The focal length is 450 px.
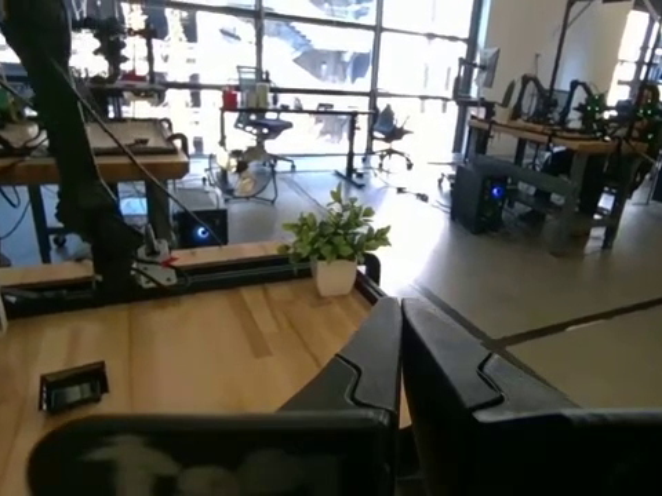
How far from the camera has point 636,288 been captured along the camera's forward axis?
2.793m

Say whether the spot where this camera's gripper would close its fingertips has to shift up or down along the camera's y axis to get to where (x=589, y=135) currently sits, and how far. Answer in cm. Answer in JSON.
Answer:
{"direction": "up", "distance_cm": 83.6}

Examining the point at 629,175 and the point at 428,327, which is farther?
the point at 629,175

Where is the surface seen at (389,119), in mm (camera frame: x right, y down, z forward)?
(669, -1463, 5036)

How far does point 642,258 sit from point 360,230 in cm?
349.6

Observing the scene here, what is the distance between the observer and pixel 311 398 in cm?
6.2

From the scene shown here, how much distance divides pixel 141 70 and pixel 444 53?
3.166 m

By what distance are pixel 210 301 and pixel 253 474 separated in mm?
710

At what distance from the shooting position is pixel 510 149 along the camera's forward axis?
153.00 inches

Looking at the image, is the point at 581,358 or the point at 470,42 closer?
the point at 581,358

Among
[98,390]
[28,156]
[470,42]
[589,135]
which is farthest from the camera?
[470,42]

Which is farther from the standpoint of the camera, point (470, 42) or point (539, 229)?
point (470, 42)

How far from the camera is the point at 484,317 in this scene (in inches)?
94.68

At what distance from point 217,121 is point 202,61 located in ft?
2.038

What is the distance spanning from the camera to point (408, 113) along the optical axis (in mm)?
5105

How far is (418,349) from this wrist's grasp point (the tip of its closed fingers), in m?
0.023

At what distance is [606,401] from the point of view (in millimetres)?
1791

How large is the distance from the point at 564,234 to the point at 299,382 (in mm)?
3205

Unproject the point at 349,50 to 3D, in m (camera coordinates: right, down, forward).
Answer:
(0.204, -2.113, 4.754)

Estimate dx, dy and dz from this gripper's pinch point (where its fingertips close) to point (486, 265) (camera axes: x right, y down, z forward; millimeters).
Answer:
(1069, 102, 2959)

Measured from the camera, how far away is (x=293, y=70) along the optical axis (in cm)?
465.3

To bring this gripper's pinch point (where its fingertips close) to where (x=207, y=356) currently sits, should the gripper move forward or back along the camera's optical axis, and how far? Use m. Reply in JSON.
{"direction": "forward", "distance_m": 0.476}

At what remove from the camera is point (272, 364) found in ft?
1.875

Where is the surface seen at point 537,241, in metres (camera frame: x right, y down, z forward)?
(1.673, -0.052, 3.510)

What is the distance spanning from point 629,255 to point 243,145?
3.523 metres

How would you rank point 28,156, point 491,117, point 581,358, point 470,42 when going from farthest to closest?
point 470,42 > point 491,117 > point 581,358 > point 28,156

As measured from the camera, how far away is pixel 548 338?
2233 millimetres
